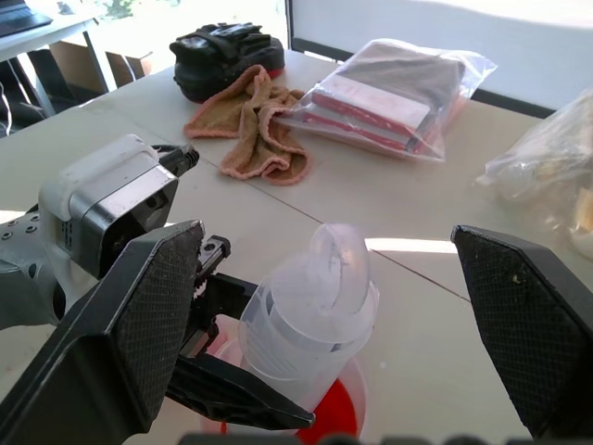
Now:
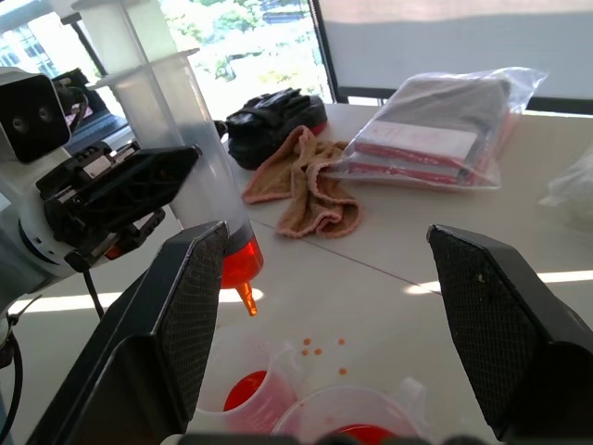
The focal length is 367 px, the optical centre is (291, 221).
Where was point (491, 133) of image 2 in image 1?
[442, 109]
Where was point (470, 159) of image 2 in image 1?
[421, 130]
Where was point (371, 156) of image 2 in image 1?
[327, 109]
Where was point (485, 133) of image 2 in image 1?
[437, 108]
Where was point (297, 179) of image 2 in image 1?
[248, 120]
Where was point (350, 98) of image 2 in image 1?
[306, 52]
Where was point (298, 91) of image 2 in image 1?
[259, 28]
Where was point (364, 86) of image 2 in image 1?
[320, 43]
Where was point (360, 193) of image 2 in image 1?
[310, 145]
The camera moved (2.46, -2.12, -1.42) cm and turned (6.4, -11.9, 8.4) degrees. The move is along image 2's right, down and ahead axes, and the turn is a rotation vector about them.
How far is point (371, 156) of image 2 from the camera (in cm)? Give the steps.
Same point in image 1: (327, 109)
Lens distortion: small
With the camera's turn undone = (327, 109) rotated by (-6.4, 11.9, -8.4) degrees = (390, 139)
Disparity in x = 390 − 371 = 19 px
Pixels from centre = 390 − 291 = 99 px
Depth = (focal length × move right − pixels from centre × move ahead) / disparity = (367 × 2.46 − 99 × (-1.42)) / 19 = (902.82 − (-140.58)) / 19 = 1043.4 / 19 = 54.9 cm
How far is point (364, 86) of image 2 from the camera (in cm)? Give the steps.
Same point in image 1: (320, 43)
Lens distortion: small
With the camera's turn undone = (320, 43) rotated by (-6.4, 11.9, -8.4) degrees = (372, 79)
Disparity in x = 372 − 364 = 8 px, too small to triangulate
Estimated depth ≈ 109.8 cm
